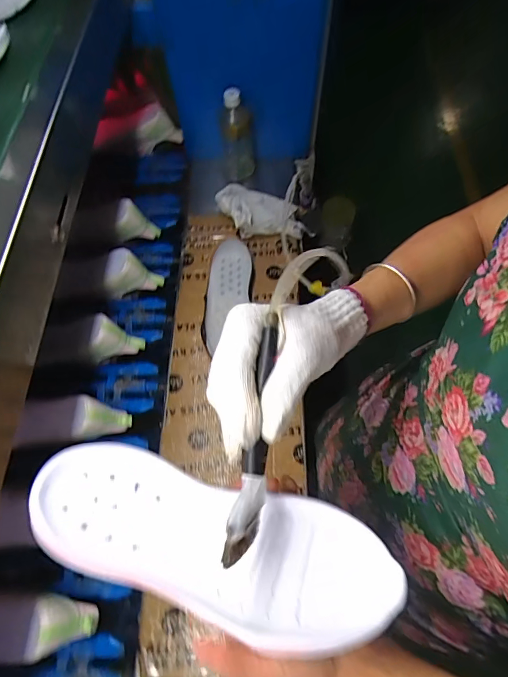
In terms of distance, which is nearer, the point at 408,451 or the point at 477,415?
the point at 477,415

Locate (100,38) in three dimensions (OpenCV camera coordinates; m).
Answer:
(-0.244, -0.477, 0.630)

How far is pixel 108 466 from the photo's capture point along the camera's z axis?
306mm

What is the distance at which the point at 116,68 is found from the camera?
2.373 ft

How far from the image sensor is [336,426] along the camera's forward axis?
0.569 m

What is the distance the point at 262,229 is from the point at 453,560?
2.034 feet

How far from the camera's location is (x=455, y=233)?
366 millimetres

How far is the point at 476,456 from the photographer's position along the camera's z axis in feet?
0.793

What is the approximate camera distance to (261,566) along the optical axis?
27.7 centimetres

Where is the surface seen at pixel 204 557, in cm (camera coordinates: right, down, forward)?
(-3.4, 14.9, 27.0)

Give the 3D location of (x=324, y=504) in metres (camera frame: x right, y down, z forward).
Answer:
(0.052, 0.123, 0.295)

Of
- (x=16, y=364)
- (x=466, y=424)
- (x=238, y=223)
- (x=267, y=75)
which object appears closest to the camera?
(x=466, y=424)

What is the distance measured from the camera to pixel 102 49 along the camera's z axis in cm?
66.0

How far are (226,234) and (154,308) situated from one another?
0.684ft

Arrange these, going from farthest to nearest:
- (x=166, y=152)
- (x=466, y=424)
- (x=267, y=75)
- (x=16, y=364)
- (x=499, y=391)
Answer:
(x=166, y=152)
(x=267, y=75)
(x=16, y=364)
(x=466, y=424)
(x=499, y=391)

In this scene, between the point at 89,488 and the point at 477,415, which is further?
the point at 89,488

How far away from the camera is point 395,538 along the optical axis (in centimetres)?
38.4

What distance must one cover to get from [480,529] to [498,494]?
0.167 feet

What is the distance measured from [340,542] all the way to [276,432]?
102 millimetres

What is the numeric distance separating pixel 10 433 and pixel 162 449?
256 mm

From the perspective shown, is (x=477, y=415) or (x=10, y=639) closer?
(x=477, y=415)

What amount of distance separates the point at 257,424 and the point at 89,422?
43.8 cm

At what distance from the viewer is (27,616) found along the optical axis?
49.9 centimetres
